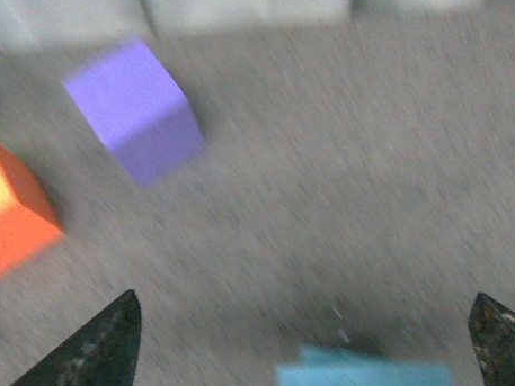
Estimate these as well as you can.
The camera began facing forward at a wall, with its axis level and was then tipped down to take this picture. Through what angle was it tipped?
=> Roughly 66°.
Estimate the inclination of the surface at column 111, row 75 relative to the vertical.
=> Roughly 89°.
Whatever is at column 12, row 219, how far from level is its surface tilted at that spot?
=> Roughly 89°.
